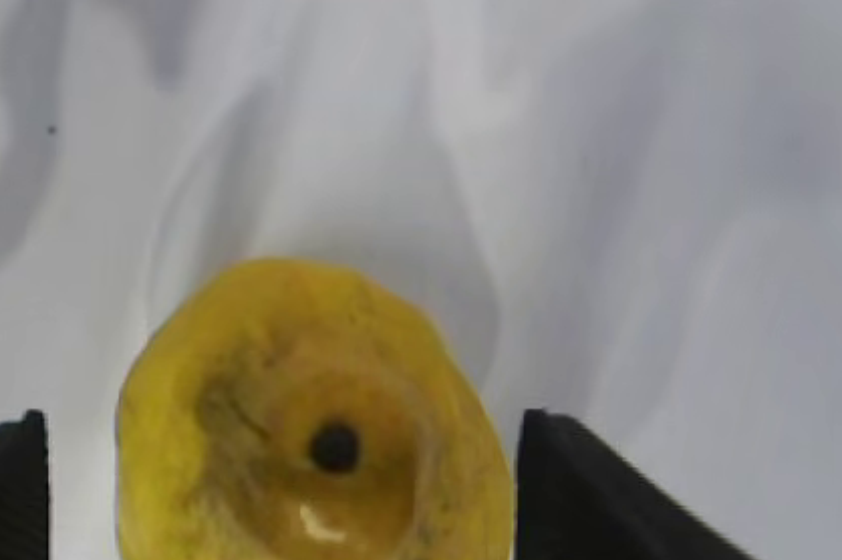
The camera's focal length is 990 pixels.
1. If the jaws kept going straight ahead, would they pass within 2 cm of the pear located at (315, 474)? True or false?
True.
